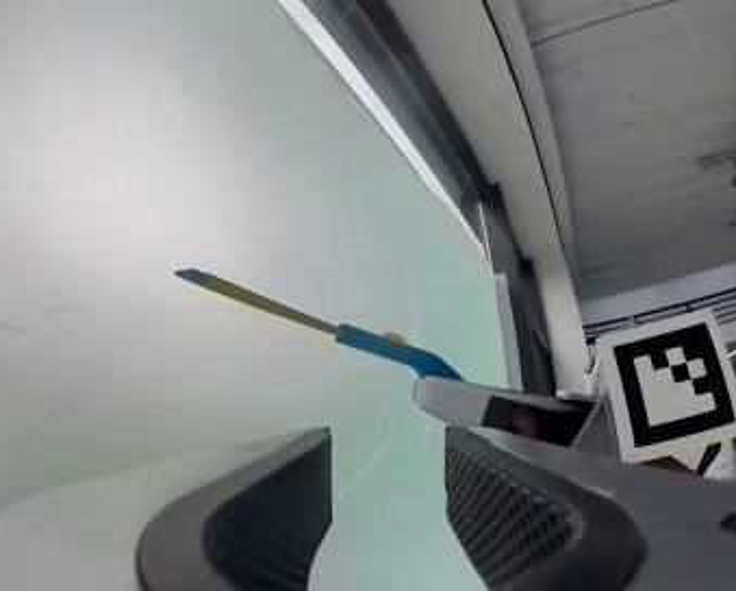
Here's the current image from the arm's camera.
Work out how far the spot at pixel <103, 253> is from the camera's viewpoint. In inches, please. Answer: about 8.7 in
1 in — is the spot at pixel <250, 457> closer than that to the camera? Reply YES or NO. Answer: NO
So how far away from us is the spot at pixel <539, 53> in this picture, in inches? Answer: about 48.0 in
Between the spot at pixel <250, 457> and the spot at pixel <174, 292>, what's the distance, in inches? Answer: about 9.5 in
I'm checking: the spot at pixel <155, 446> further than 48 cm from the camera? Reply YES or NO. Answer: NO
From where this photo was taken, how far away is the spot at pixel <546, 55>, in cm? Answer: about 122.2 cm
